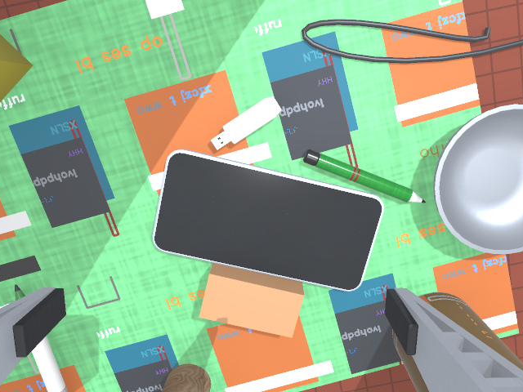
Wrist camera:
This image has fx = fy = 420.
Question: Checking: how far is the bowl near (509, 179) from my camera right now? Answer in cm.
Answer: 29.6cm.

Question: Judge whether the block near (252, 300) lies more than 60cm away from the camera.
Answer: Nope.

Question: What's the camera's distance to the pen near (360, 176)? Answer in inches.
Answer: 11.5in.

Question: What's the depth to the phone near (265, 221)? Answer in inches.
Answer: 12.0in.

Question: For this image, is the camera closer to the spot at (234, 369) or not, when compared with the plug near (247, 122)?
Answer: Nope.

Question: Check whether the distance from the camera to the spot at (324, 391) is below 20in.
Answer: Yep.

